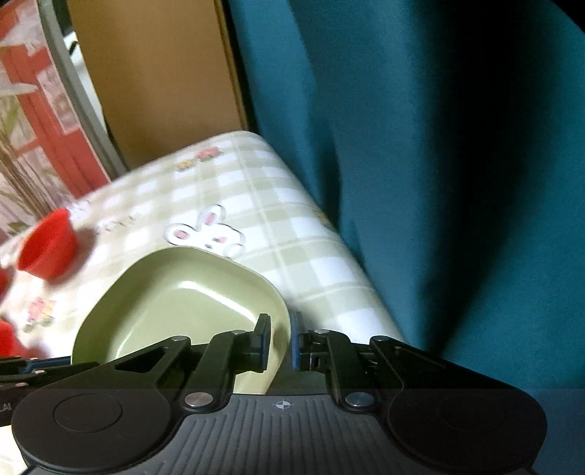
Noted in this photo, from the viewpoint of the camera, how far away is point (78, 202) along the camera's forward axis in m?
0.431

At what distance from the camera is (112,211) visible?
369 mm

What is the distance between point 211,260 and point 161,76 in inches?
17.29

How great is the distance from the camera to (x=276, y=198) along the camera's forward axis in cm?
32.2

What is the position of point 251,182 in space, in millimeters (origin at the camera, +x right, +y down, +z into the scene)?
(-38, -94, 350)

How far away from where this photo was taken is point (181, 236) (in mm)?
295

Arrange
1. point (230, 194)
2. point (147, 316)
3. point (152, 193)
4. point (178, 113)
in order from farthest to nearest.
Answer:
point (178, 113) → point (152, 193) → point (230, 194) → point (147, 316)

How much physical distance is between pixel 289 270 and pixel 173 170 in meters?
0.292

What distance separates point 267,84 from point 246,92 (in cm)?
10.8

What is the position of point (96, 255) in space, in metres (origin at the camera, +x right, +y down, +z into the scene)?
(-0.243, 0.002, 0.306)

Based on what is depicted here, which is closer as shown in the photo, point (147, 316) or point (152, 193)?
point (147, 316)

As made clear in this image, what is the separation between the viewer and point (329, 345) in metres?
0.088

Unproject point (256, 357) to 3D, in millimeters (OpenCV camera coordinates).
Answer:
(-8, 37, 95)

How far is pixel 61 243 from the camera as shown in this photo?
27.5cm

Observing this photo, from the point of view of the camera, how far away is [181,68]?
397mm

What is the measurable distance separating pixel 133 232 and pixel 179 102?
299mm

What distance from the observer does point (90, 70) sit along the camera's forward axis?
0.346 m

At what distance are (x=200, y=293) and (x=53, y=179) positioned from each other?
1.743 feet

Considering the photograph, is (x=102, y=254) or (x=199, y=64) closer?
(x=102, y=254)

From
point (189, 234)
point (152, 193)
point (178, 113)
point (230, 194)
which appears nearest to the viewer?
point (189, 234)

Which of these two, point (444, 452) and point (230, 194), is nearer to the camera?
point (444, 452)

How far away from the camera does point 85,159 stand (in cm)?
42.9

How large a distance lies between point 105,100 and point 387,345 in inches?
24.06
